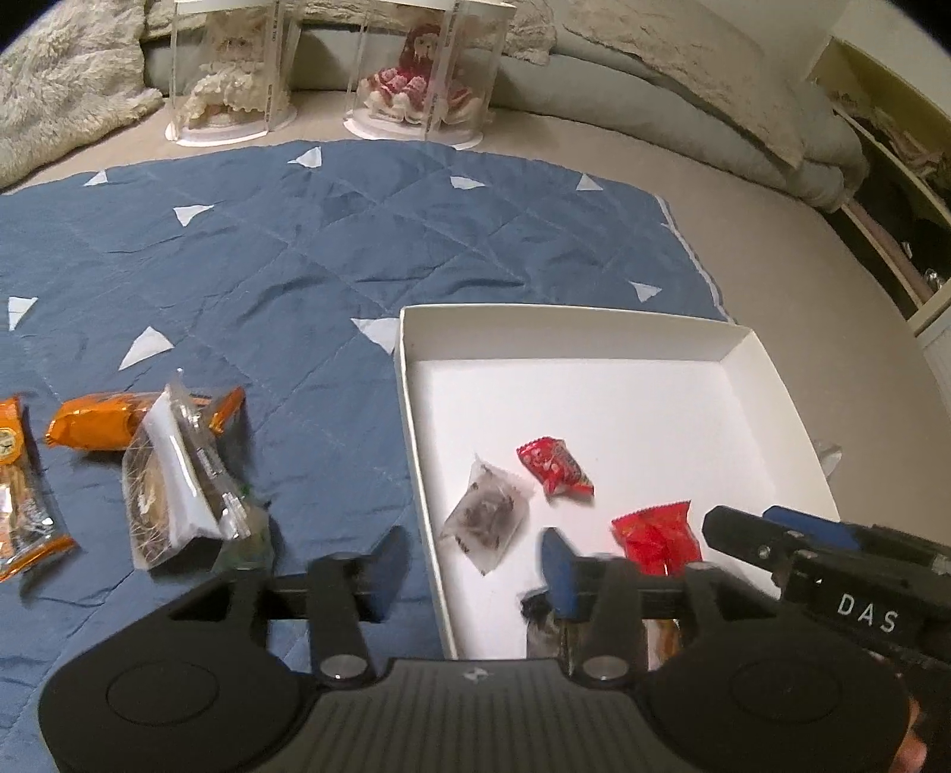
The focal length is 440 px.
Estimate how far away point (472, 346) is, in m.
0.302
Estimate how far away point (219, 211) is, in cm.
32.3
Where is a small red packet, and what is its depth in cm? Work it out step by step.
Position in the image: (554, 468)
Edges: (534, 440), (575, 500)
Size in the image = √((575 − 534)² + (500 − 440)²) = 73 px
Actual size ≈ 4.8 cm
Distance = focal length × actual size ÷ size in the image = 440 × 4.8 ÷ 73 = 28.9 cm
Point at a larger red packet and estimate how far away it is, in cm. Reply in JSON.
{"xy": [657, 536], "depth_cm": 25.1}
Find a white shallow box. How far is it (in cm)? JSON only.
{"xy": [595, 319], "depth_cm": 30.7}
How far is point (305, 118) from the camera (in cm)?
48.8
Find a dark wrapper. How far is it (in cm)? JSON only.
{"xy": [538, 613], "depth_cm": 21.2}
